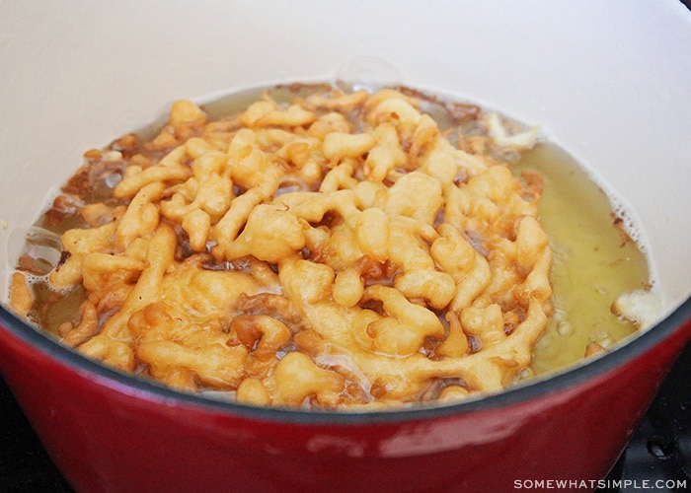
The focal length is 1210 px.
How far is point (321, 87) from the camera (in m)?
0.490
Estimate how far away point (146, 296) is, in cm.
36.5
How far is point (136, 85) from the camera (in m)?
0.463
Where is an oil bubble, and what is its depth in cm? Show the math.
Location: (367, 73)
Opposite edges: (336, 72), (400, 75)
Apparent size = √((400 - 336)² + (75 - 72)²) = 64 px
Physical size ≈ 2.6 cm
Depth = focal length × physical size / apparent size = 1210 × 2.6 / 64 = 49.2 cm
